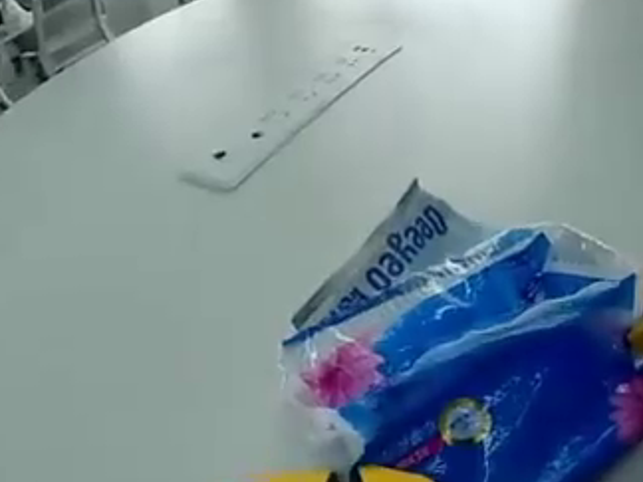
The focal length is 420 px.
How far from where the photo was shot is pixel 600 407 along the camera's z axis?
116 millimetres

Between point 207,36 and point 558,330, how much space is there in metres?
0.60

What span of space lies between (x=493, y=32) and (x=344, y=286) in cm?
46.8

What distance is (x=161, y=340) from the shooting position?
7.61 inches

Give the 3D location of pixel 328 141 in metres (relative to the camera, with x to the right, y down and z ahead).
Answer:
(0.005, -0.072, 0.298)

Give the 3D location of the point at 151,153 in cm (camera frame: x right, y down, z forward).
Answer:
(-14.1, -7.5, 32.3)

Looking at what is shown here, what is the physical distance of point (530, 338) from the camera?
0.426ft

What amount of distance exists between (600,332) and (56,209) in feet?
1.20

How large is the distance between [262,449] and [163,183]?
0.21 m

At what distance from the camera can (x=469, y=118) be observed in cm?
30.8

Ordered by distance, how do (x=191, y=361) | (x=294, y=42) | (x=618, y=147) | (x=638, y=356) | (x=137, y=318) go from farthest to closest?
(x=294, y=42) → (x=618, y=147) → (x=137, y=318) → (x=191, y=361) → (x=638, y=356)

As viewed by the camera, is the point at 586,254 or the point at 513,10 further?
the point at 513,10

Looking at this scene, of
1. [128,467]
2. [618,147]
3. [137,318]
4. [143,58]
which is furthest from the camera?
[143,58]

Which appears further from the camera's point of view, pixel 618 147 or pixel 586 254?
pixel 618 147

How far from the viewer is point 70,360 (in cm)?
19.0

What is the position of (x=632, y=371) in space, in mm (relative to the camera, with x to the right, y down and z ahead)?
(119, 47, 122)

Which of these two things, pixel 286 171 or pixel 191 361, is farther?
pixel 286 171

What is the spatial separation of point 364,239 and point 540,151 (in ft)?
0.52

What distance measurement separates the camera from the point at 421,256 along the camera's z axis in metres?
0.19

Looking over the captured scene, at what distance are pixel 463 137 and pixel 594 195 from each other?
103mm

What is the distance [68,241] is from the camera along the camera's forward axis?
261 mm

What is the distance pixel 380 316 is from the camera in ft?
0.49

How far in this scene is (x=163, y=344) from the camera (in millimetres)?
192
